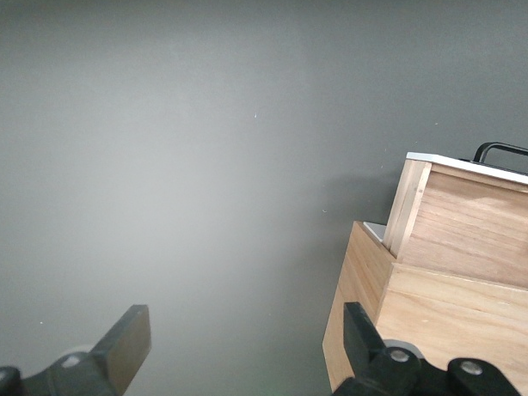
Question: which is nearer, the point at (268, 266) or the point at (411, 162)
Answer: The point at (411, 162)

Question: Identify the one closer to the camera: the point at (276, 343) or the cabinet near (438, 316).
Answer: The cabinet near (438, 316)

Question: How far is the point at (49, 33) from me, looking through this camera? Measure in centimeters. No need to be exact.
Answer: 55 centimeters

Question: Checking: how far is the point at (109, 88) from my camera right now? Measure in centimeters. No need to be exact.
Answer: 56 centimeters

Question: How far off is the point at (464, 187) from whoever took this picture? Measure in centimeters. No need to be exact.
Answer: 45 centimeters

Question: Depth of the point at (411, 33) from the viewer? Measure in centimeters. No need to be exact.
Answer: 53 centimeters

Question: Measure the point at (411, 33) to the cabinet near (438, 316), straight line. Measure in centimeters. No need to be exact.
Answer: 43 centimeters

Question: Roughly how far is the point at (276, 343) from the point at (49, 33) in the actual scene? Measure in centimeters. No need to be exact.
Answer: 68 centimeters

